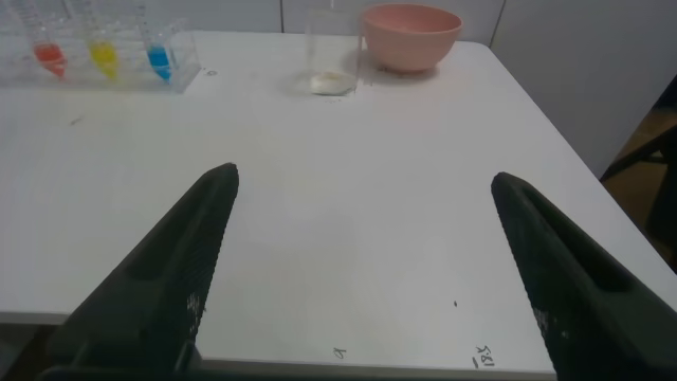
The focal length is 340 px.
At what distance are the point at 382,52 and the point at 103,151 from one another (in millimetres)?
378

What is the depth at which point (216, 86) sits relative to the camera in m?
0.481

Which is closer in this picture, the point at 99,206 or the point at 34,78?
the point at 99,206

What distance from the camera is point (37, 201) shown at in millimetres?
304

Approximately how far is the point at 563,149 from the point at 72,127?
568 millimetres

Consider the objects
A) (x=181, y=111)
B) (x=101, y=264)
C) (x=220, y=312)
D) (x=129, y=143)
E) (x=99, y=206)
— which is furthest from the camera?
(x=181, y=111)

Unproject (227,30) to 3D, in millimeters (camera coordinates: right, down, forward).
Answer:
(-205, -311, 648)

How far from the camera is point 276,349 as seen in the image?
0.216m

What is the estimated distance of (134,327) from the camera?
0.210 feet

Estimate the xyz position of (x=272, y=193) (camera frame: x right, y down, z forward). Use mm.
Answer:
(-60, -1, 323)

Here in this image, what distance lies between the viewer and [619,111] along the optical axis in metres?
0.744

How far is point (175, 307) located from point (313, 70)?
495 mm

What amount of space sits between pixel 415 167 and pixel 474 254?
0.379 feet

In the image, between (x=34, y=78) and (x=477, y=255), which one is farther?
(x=34, y=78)

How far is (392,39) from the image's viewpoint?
465 millimetres

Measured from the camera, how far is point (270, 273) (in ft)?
0.846

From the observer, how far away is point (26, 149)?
360 mm

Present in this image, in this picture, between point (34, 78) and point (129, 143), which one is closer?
point (129, 143)

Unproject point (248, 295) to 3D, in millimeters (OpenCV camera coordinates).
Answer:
(-62, 72, 244)

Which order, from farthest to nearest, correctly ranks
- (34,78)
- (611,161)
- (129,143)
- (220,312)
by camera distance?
1. (611,161)
2. (34,78)
3. (129,143)
4. (220,312)

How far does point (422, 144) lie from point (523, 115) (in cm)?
16.5

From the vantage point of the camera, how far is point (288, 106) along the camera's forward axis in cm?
44.4

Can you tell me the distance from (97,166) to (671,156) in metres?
1.120
